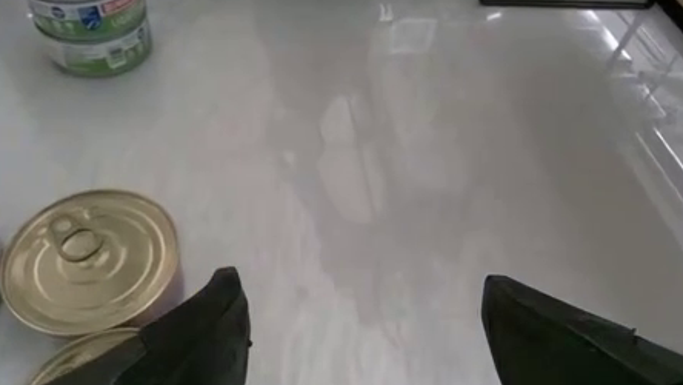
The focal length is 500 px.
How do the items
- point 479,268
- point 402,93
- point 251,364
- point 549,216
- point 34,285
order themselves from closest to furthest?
1. point 34,285
2. point 251,364
3. point 479,268
4. point 549,216
5. point 402,93

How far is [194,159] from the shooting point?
1.163 ft

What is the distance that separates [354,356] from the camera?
0.275 m

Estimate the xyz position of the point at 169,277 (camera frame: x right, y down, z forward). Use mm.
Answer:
(-87, 43, 245)

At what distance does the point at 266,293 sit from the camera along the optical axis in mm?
294

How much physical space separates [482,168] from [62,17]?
327 millimetres

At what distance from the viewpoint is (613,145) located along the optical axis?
1.369 ft

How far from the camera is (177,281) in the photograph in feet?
0.861

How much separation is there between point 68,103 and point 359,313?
10.84 inches

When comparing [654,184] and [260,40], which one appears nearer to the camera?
[654,184]

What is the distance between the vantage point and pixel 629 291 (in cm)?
32.6

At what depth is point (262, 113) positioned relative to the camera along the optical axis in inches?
15.49

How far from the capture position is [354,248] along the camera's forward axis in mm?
322

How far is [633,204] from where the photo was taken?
1.238ft

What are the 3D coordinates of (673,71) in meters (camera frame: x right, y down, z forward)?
(0.328, -0.120, 0.501)

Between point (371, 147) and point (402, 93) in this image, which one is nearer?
point (371, 147)

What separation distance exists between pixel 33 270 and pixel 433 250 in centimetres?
23.2

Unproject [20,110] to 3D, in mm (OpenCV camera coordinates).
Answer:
(-244, -63, 366)

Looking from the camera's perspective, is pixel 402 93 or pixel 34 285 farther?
pixel 402 93

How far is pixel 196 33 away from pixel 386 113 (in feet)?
0.632

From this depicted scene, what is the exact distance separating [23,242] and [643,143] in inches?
18.03

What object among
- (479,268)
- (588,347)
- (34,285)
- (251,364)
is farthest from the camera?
(479,268)

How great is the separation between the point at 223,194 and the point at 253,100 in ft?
0.327
